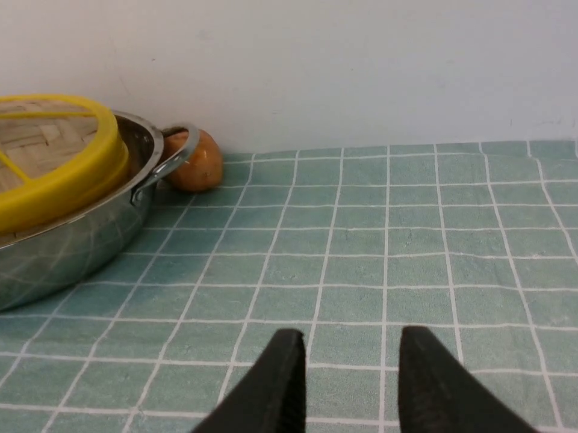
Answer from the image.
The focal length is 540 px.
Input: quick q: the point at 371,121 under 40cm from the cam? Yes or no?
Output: no
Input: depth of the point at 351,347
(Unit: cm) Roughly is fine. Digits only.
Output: 34
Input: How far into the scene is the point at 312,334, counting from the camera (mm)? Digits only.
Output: 356
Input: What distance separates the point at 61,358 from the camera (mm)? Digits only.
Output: 365
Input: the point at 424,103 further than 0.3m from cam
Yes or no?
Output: yes
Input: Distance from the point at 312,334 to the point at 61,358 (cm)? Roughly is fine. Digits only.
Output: 16
